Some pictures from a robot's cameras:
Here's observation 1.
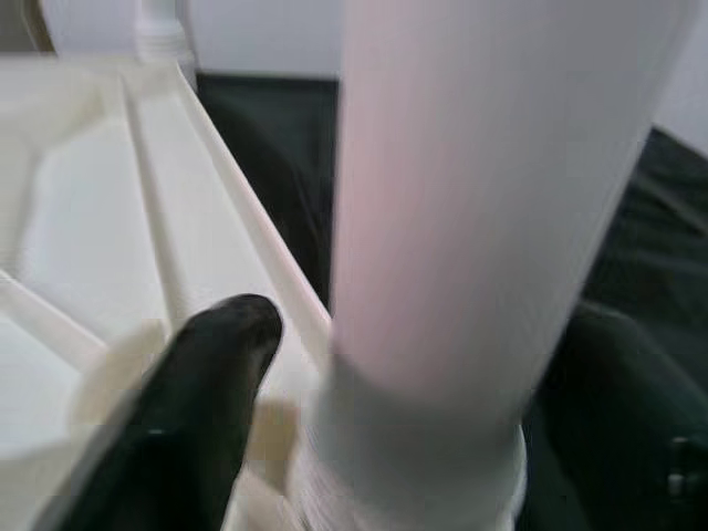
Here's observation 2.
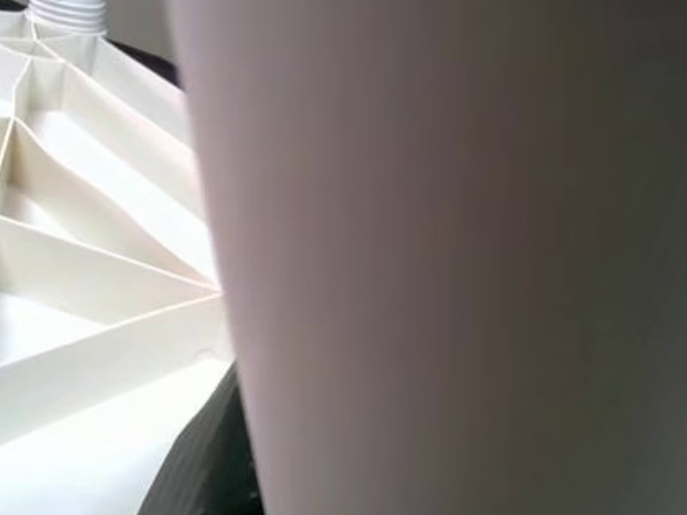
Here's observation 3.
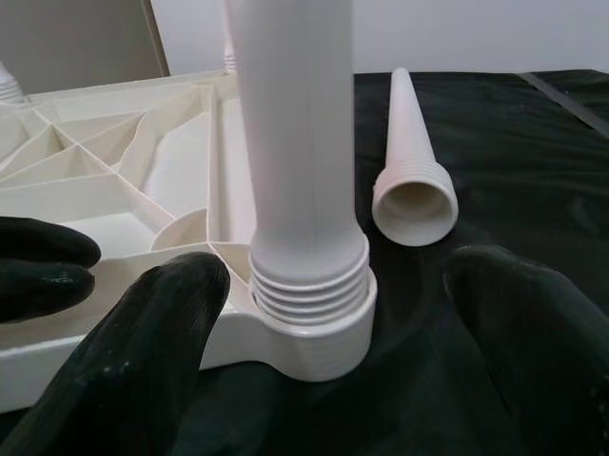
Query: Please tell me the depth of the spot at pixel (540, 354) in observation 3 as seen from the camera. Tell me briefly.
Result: I'd say 0.066m.
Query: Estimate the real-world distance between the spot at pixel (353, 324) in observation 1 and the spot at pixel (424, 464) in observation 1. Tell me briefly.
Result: Approximately 0.025m.
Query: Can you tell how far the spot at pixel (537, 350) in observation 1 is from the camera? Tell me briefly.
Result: 0.062m from the camera.
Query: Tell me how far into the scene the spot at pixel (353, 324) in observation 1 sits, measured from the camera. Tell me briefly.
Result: It's roughly 0.067m from the lens.
